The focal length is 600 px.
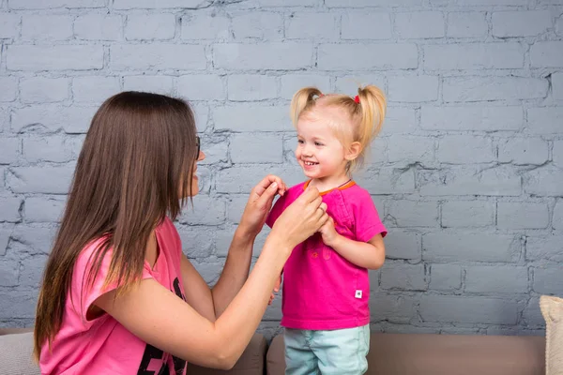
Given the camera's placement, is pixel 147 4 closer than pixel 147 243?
No

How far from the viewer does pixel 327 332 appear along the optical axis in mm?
1601

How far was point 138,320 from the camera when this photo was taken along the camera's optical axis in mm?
1289

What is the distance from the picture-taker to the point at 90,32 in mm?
2166

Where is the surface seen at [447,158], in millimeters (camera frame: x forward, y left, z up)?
(2102, -577, 100)

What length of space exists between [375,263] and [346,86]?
76 centimetres

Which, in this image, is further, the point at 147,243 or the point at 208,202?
the point at 208,202

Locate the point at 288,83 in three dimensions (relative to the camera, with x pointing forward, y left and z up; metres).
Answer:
(2.12, -0.02, 0.37)

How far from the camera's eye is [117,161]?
4.41ft

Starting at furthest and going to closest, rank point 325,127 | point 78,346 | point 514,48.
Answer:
point 514,48 > point 325,127 > point 78,346

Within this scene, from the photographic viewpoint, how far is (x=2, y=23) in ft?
7.16

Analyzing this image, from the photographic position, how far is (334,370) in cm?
158

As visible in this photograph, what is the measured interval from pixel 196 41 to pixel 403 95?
751 millimetres

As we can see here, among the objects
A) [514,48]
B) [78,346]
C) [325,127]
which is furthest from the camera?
[514,48]

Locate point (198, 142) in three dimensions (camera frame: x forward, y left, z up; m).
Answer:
(1.47, 0.20, 0.11)

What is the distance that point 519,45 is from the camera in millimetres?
2080

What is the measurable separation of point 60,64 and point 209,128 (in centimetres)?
59

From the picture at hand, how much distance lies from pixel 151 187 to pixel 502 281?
137cm

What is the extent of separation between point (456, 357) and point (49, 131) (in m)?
1.59

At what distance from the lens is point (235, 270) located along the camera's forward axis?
1776 millimetres

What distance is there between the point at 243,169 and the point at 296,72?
15.3 inches

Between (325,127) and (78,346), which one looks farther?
(325,127)

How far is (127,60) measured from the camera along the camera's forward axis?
2164mm
